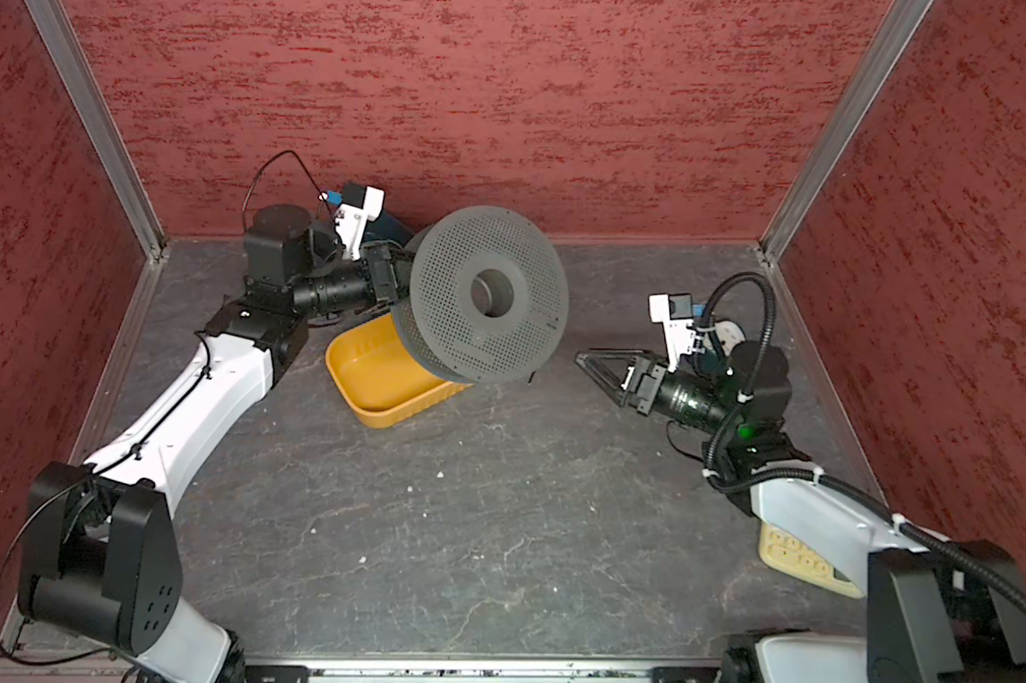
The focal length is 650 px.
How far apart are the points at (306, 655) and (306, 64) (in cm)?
81.5
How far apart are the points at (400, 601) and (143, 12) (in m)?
0.888
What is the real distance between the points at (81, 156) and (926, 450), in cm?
132.3
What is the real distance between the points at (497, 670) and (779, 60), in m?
0.944
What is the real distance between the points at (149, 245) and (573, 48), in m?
0.859
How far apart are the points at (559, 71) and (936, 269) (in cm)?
58.6
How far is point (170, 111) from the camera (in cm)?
105.4
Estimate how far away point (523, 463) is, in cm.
96.0
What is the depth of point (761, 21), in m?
0.933
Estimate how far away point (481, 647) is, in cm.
80.4
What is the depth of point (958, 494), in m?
0.836
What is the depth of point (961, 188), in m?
0.827
